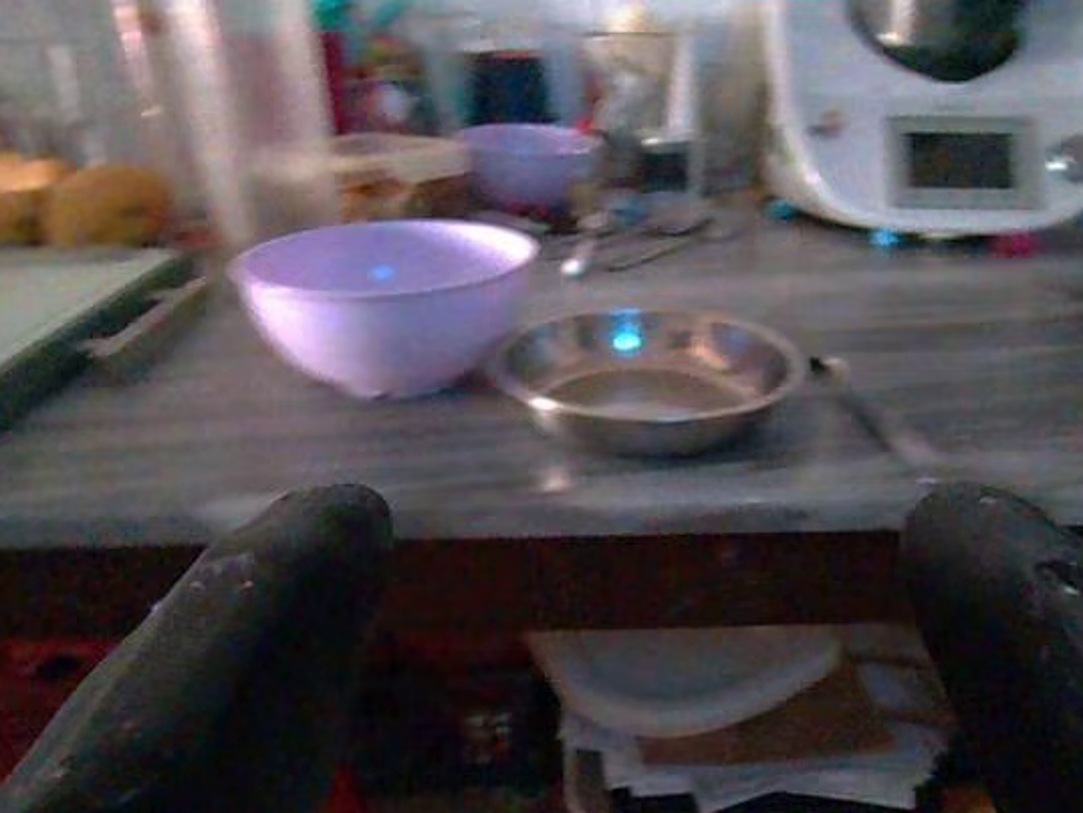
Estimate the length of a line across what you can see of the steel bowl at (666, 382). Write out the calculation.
Actual span ≈ 13.1 cm
Opposite edges: (495, 382), (801, 382)
Span in pixels = 801 - 495 = 306 px
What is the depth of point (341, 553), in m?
0.084
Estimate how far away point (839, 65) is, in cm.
65.8
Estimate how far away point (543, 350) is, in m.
0.391
